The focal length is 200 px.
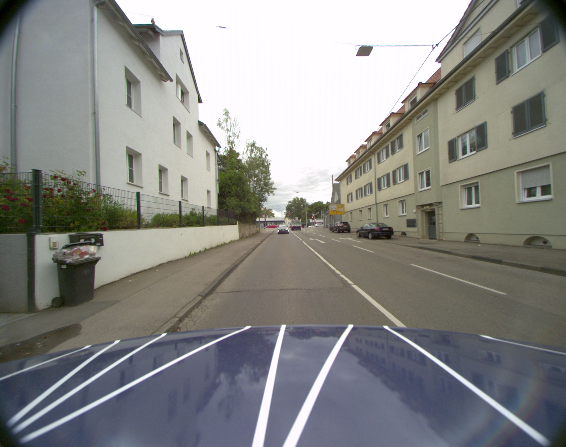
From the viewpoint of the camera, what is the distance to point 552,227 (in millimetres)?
7890

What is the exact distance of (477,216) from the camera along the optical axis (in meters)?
11.0

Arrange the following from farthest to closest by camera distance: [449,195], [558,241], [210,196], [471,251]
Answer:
[210,196] → [449,195] → [471,251] → [558,241]

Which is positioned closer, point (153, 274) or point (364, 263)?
point (153, 274)

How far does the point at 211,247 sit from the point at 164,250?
14.7ft

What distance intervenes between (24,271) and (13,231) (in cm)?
112

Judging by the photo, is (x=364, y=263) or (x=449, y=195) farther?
(x=449, y=195)

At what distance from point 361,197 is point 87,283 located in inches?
1092

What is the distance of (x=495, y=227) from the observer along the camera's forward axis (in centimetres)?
1004

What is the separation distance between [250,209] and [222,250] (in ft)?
34.4

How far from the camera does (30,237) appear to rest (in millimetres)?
4167

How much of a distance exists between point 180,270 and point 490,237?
48.3 feet

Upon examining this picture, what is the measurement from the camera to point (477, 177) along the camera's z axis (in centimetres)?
1080

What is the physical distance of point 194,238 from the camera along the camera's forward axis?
9.77 metres

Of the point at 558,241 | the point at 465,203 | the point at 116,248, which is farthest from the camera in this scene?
the point at 465,203

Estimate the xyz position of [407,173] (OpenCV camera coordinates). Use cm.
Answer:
(1046, -445, 1688)

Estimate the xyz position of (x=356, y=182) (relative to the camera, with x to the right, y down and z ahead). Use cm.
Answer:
(1037, -613, 2831)

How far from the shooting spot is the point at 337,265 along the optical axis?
811 cm

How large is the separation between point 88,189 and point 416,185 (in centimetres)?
1878

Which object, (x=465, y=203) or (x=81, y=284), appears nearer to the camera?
(x=81, y=284)

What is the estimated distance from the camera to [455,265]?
7835mm

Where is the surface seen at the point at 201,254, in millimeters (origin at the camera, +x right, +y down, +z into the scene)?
(-4217, 1476, 10146)

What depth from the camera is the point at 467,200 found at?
1177cm
